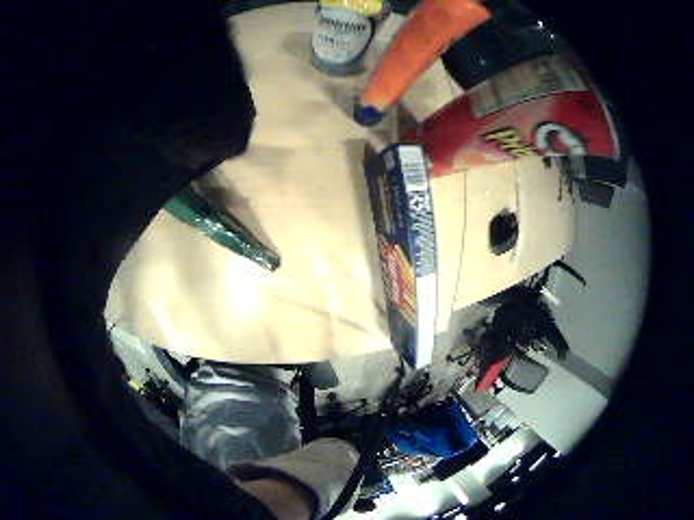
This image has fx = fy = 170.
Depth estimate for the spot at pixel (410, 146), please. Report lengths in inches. Seen from the camera, the spot at pixel (410, 146) lies at a depth of 3.4in.
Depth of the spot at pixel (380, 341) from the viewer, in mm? Relative to the camera, the spot at pixel (380, 341) sits at a depth of 200mm.
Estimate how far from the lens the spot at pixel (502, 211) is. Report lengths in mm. The distance from the camera to the spot at pixel (502, 211) is 206mm.
